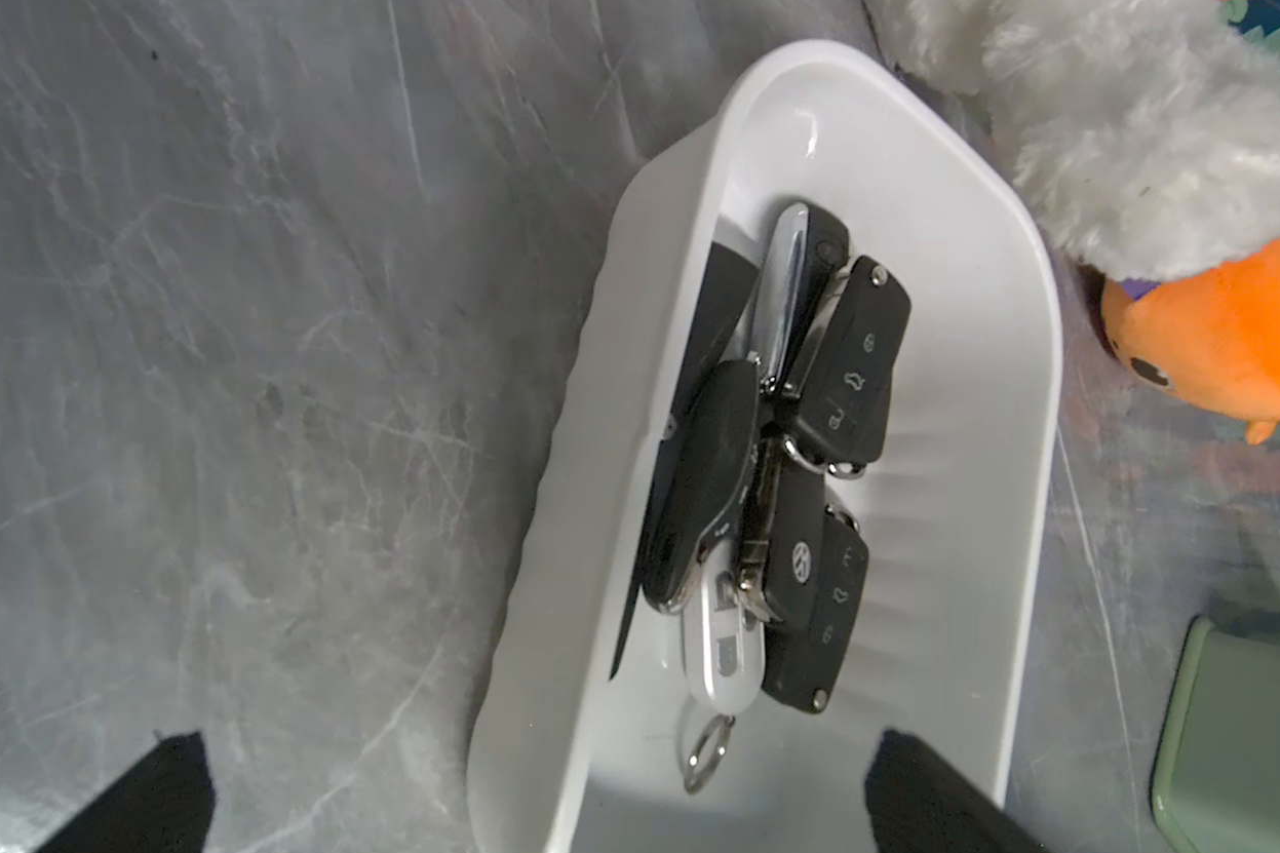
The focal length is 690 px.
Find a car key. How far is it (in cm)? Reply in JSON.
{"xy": [802, 651], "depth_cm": 23.7}
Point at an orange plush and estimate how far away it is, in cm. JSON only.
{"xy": [1253, 339], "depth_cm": 31.2}
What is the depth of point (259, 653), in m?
0.170
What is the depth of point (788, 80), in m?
0.185
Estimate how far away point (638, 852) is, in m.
0.222
